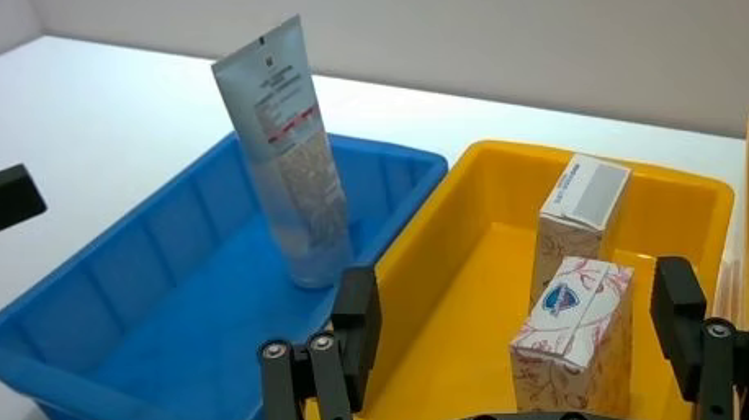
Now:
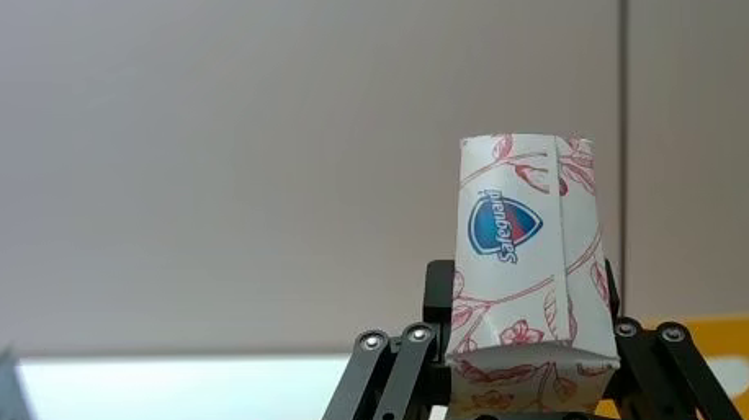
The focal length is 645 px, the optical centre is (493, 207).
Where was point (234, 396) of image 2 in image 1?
[447, 123]
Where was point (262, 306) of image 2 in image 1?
[480, 47]
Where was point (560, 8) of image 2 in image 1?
out of view
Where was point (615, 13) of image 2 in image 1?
out of view
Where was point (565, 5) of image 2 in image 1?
out of view
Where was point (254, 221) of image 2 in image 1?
out of view
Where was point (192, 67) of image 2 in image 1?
out of view
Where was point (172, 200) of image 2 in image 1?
out of view
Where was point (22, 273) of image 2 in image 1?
out of view
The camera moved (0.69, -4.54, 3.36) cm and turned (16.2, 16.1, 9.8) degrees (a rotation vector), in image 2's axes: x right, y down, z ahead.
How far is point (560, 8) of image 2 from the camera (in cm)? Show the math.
In image 1: out of view, so can't triangulate
Depth ≈ 40.4 cm
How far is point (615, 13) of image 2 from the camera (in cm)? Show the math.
In image 1: out of view, so can't triangulate
Depth ≈ 40.2 cm
